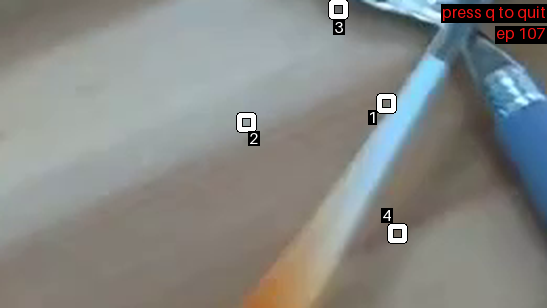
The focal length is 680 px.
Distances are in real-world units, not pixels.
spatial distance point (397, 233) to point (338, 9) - 5.4 cm
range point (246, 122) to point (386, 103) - 3.0 cm
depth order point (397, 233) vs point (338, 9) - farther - point (338, 9)
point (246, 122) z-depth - 14.7 cm
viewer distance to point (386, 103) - 14.5 cm
